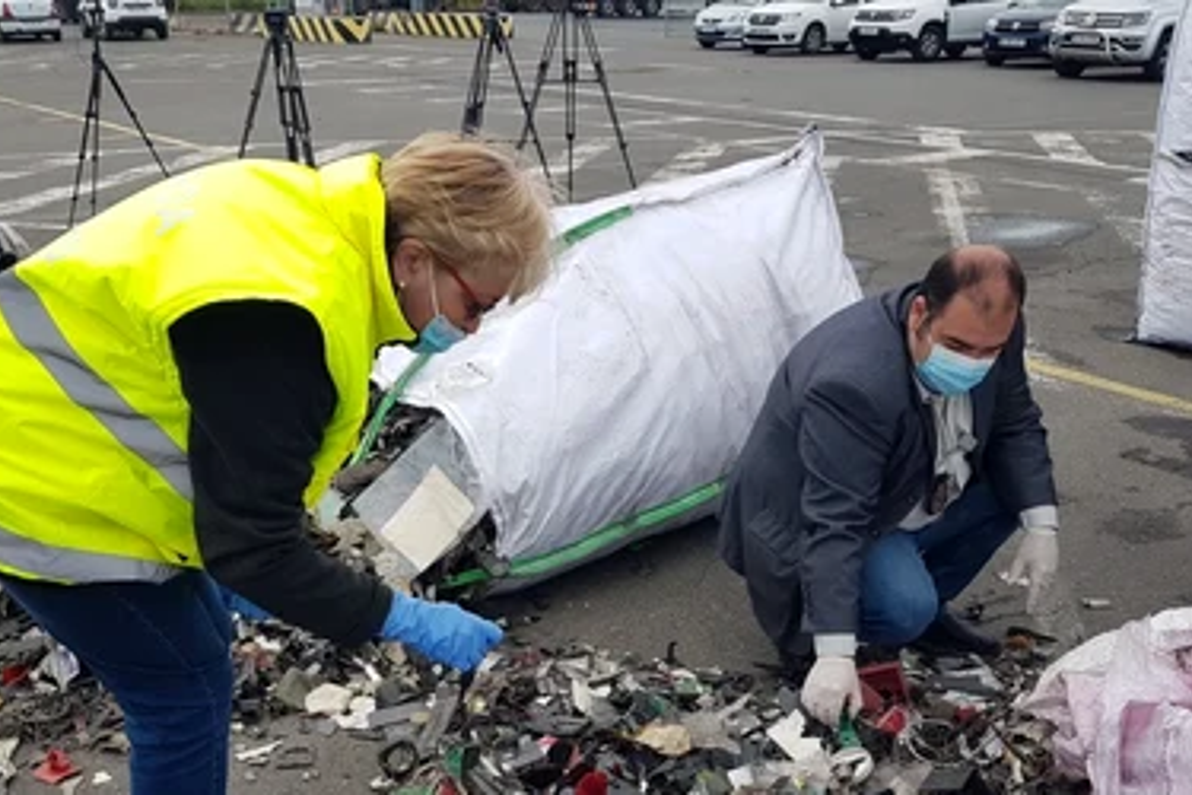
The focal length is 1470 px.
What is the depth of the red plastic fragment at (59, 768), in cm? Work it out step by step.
Edge pixels: (35, 778), (70, 756)
Physical size ≈ 8.9 cm
Apparent size = √((70 − 35)² + (778 − 756)²) = 41 px
Depth = focal length × physical size ÷ apparent size = 1470 × 8.9 ÷ 41 = 319.1 cm
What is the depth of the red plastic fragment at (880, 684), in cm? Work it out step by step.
Edge pixels: (876, 662), (882, 711)
Physical size ≈ 11.4 cm
Apparent size = √((882 − 876)² + (711 − 662)²) = 49 px
Depth = focal length × physical size ÷ apparent size = 1470 × 11.4 ÷ 49 = 342.0 cm
